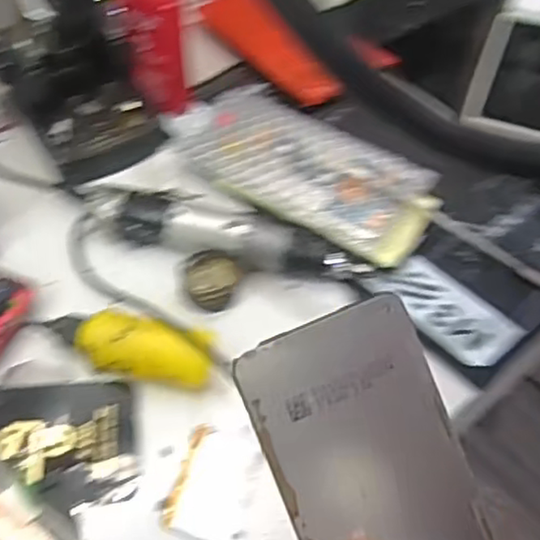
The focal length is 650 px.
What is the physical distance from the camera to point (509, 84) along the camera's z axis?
55.8 centimetres

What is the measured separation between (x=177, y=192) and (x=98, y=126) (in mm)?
107

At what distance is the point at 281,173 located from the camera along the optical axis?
484mm

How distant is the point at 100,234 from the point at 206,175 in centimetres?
9.2

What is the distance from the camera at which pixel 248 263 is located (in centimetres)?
44.3

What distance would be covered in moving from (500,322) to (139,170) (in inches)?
10.79

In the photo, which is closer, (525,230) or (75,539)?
(75,539)

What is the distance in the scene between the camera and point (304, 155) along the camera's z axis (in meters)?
0.495

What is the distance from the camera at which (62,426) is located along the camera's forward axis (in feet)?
1.242

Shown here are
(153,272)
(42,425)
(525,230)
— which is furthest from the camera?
(525,230)

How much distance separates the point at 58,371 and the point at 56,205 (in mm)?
139

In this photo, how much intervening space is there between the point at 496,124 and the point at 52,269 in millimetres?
336

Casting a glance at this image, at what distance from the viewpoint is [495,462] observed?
120.6 cm

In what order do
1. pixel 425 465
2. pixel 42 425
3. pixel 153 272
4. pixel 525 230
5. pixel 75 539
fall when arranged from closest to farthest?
1. pixel 425 465
2. pixel 75 539
3. pixel 42 425
4. pixel 153 272
5. pixel 525 230

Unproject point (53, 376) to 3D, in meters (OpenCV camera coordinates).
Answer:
(-0.140, 0.069, 0.403)

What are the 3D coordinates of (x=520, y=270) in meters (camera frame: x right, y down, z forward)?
(0.161, 0.000, 0.466)

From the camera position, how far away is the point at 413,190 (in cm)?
48.7

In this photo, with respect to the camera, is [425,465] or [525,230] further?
[525,230]

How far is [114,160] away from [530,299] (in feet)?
1.040

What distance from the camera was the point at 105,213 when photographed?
1.462 feet

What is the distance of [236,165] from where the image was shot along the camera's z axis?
48.8 cm

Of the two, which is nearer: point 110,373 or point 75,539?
point 75,539

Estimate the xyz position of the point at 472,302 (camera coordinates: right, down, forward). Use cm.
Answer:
(12.7, 2.0, 45.0)
